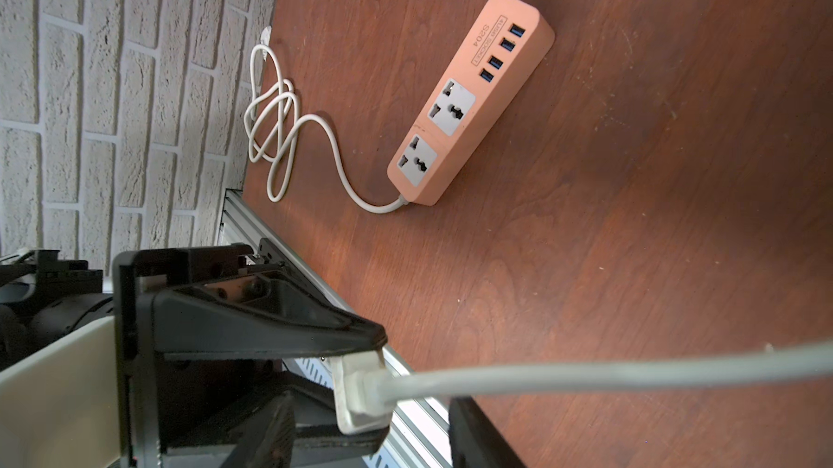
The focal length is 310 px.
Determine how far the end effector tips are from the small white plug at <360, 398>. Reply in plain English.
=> From the fingertips, the distance to the small white plug at <360, 398> comes to 0.3 inches.
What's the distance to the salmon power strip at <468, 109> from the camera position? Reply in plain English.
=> The salmon power strip at <468, 109> has a depth from the camera of 9.6 inches.
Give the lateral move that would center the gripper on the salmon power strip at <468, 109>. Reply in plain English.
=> The off-center distance of the salmon power strip at <468, 109> from the gripper centerline is 2.8 inches to the right.
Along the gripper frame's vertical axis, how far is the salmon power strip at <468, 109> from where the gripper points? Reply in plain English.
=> To bring the jaws onto the salmon power strip at <468, 109> vertically in the wrist view, the gripper should travel 2.5 inches up.
